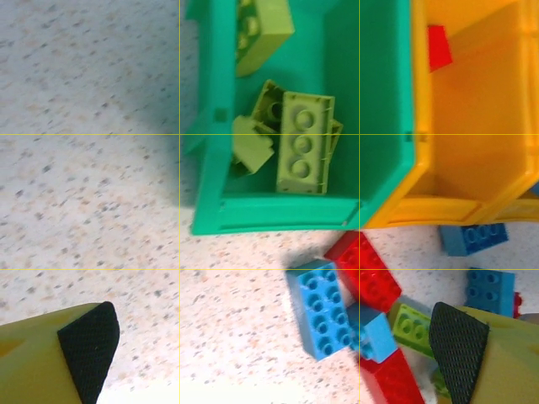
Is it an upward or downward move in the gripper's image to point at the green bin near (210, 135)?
up
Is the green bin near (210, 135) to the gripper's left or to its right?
left
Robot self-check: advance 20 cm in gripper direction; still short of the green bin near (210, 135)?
no
